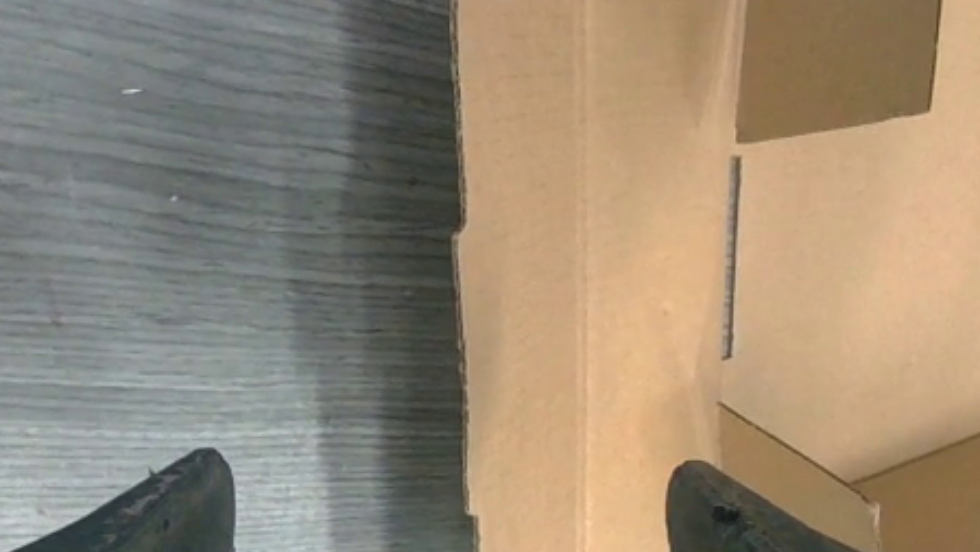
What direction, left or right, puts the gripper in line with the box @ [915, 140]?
Right.
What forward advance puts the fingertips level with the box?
16.7 centimetres.
